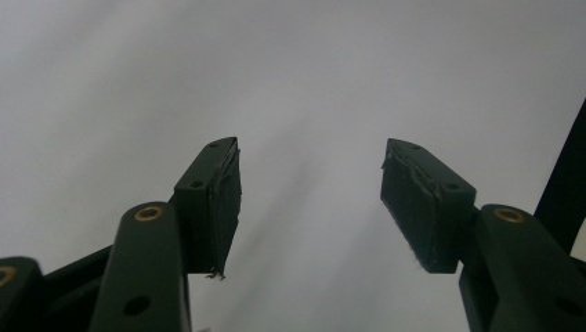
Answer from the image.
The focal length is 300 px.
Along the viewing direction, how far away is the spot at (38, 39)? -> Approximately 17.2 centimeters.
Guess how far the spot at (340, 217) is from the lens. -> Approximately 16.7 centimeters.
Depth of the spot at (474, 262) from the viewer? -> Approximately 7.3 centimeters.
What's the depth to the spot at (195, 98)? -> Approximately 17.4 centimeters.
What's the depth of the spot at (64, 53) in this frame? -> Approximately 17.2 centimeters.
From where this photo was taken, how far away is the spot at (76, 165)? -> Approximately 15.7 centimeters.
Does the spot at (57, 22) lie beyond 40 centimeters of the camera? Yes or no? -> No.
